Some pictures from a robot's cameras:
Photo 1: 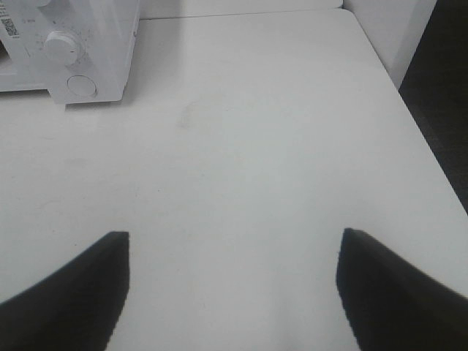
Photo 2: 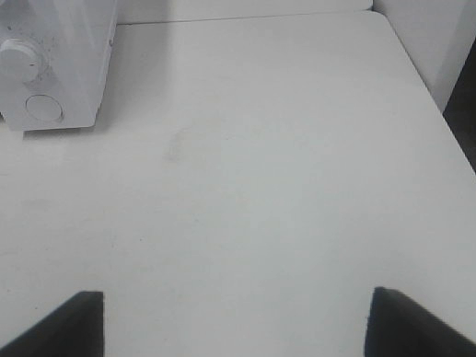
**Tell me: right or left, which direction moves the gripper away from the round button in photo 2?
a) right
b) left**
a

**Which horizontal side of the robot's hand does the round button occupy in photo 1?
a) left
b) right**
a

